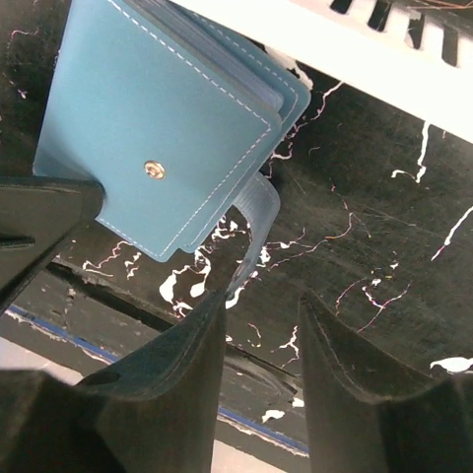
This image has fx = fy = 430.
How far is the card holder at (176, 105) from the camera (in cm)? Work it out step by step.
Actual size ≈ 7.8 cm
Opposite edges: (48, 97), (265, 161)
Size in the image = √((265 - 48)² + (161 - 97)²) = 226 px
Distance = focal length · actual size / size in the image = 430 · 7.8 / 226 = 14.8 cm
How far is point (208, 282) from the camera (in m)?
0.228
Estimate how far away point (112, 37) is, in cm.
12.5
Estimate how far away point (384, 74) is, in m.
0.092
